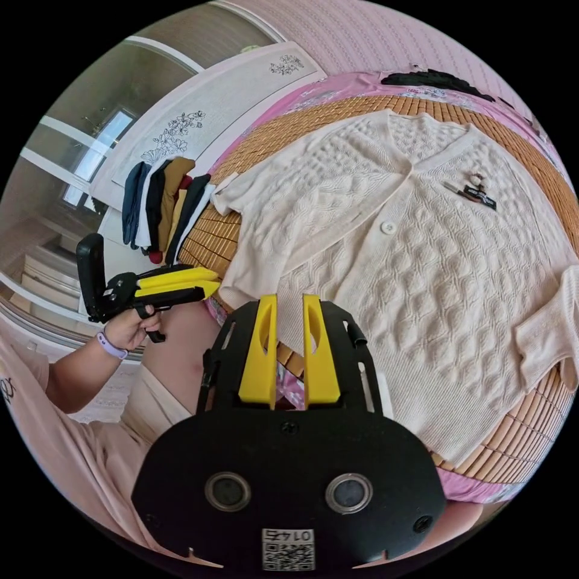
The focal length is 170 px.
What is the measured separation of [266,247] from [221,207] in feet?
0.790

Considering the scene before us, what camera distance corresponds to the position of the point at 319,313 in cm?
9.7

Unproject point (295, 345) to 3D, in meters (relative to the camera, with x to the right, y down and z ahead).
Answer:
(0.006, 0.055, 0.176)

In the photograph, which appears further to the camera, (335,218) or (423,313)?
(335,218)

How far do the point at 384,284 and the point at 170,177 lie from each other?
678mm

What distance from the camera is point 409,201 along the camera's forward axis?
0.494 feet

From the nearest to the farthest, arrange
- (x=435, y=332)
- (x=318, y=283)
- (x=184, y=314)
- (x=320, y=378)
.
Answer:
(x=320, y=378) < (x=435, y=332) < (x=318, y=283) < (x=184, y=314)

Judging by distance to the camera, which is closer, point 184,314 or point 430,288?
point 430,288

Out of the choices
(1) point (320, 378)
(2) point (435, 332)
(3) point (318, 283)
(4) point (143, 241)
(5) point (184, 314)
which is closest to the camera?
(1) point (320, 378)

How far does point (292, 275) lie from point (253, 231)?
12.1cm

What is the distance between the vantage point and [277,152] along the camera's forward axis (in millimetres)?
333

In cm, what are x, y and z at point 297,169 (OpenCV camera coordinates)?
(1.3, -23.7, 26.9)

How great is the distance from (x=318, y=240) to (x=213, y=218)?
33.9cm

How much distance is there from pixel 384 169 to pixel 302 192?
0.427ft

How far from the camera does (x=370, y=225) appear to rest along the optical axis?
16.7cm

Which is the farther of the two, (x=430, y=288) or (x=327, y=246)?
(x=327, y=246)

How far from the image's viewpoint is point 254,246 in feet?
0.831

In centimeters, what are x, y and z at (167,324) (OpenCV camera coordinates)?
(-26.8, 6.5, 31.3)

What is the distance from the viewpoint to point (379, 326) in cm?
13.8

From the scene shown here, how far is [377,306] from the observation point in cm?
14.3

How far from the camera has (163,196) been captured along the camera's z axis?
1.386 feet

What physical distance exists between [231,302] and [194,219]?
41.5 cm

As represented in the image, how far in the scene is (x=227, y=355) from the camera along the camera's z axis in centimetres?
7.3
